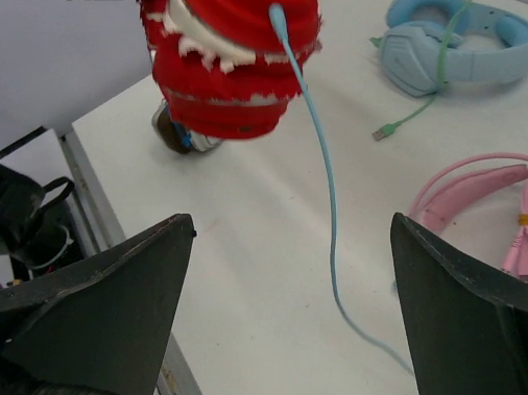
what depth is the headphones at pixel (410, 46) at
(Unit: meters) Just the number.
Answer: 0.530
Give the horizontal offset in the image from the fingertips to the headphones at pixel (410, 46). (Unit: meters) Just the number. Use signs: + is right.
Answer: +0.137
